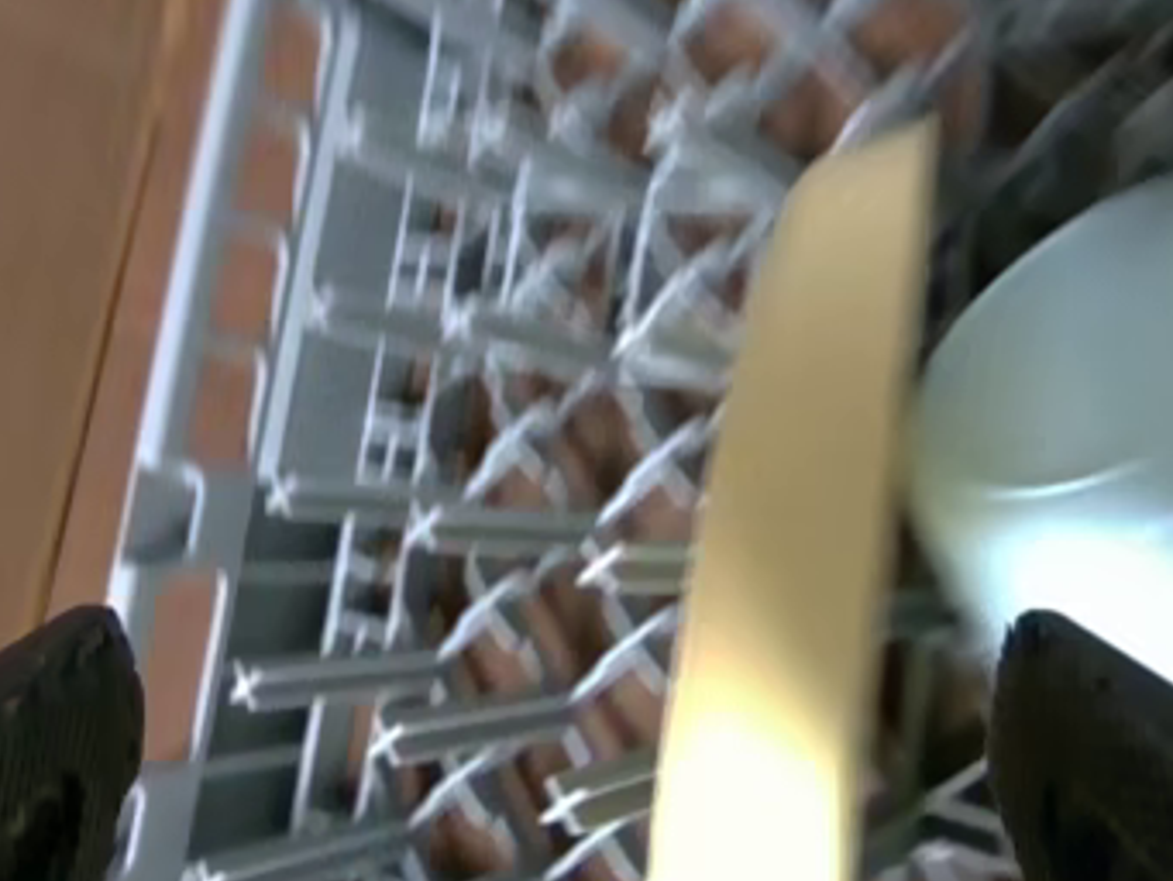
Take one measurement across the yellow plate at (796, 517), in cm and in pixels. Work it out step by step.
Actual size ≈ 2.7 cm
Edge pixels: (704, 499), (892, 521)
Size in pixels = √((892 − 704)² + (521 − 499)²) = 189 px
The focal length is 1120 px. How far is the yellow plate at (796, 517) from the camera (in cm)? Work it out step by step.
Depth = focal length × actual size / size in pixels = 1120 × 2.7 / 189 = 16.0 cm
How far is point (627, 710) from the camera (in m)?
0.326
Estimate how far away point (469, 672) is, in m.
0.362
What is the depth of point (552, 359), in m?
0.358
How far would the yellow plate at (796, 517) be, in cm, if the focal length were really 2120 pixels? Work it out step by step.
Depth = focal length × actual size / size in pixels = 2120 × 2.7 / 189 = 30.3 cm
